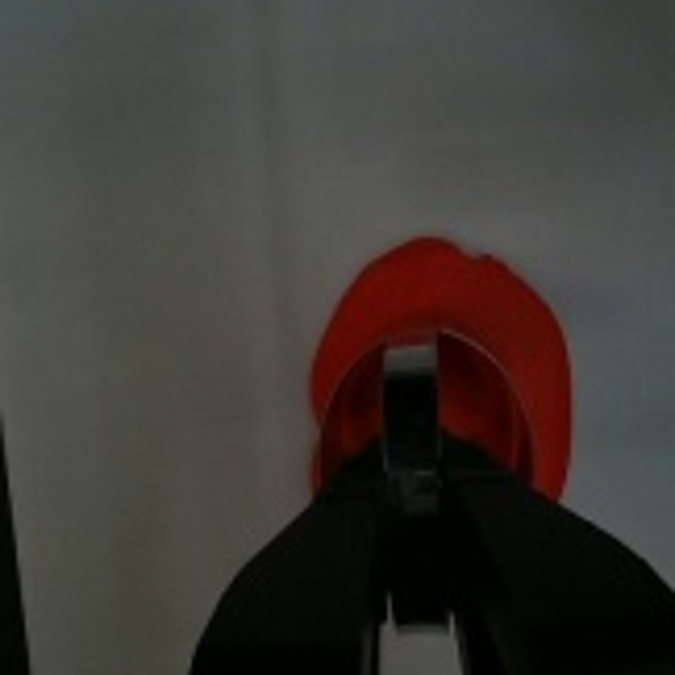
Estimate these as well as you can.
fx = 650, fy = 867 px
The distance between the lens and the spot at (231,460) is 8.6 inches.
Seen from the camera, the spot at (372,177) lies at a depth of 8.2 inches.
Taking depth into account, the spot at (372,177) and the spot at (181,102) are 2.5 inches apart.
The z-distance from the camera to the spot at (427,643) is 8.5 inches.
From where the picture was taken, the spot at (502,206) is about 8.0 inches away.
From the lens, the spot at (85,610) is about 9.0 inches away.
